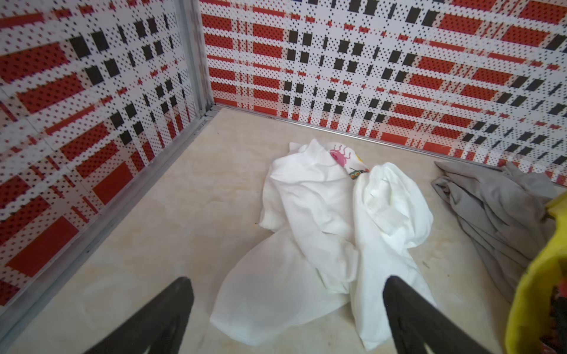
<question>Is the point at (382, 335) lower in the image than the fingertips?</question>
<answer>yes</answer>
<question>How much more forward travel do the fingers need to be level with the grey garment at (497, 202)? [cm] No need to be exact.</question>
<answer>21</answer>
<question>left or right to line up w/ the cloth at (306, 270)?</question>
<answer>right</answer>
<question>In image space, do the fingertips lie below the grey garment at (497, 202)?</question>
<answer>yes</answer>
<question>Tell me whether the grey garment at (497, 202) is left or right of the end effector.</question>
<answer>right</answer>
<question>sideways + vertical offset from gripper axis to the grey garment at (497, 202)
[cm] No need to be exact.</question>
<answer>35 right; 9 down</answer>
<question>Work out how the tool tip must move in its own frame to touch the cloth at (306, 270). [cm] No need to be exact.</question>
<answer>3 right; 12 down; 11 forward</answer>
